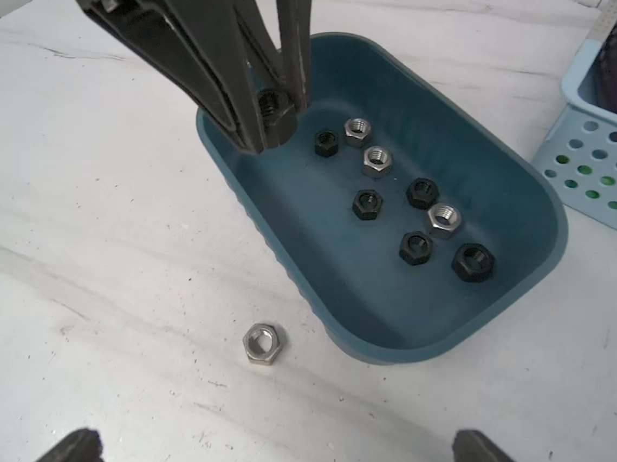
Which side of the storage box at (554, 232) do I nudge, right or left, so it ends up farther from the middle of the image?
left
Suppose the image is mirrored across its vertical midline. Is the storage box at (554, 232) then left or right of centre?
left
